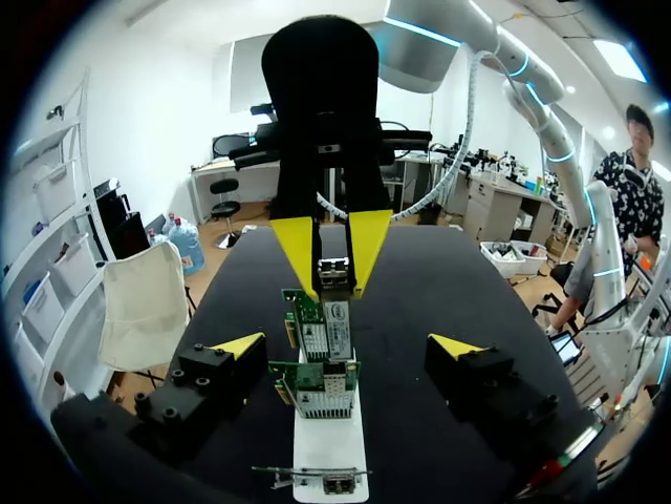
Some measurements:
1. how much further is the point at (241, 219) than the point at (522, 332) from the cam
Tell me briefly.
Estimated 221 cm.
2. what is distance of the point at (224, 147) to the camera
Tell me briefly.
Approximately 246 cm.
3. Quick one: depth of the point at (454, 204)? Tell me briefly.
220 cm.
